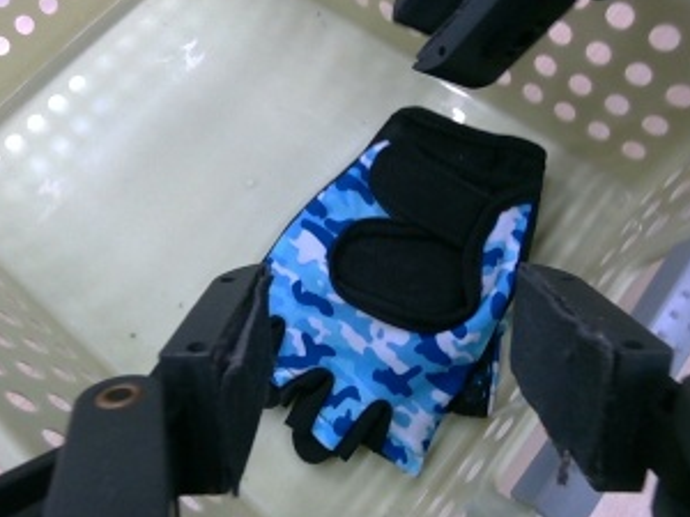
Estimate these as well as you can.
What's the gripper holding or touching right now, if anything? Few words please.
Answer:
No clear grip; jaws open around the glove
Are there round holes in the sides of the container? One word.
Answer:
Yes
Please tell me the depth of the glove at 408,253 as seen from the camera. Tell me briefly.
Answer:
The camera is separated from the glove at 408,253 by 7.2 inches.
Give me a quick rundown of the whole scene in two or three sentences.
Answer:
A fingerless glove with a blue and white camo pattern and black panels lies in a pale plastic basket with perforated sides. Black gripper jaws reach in from the left and right, on either side of the glove. Another dark part shows at the top edge, and a bit of the area outside the basket is visible at the right.
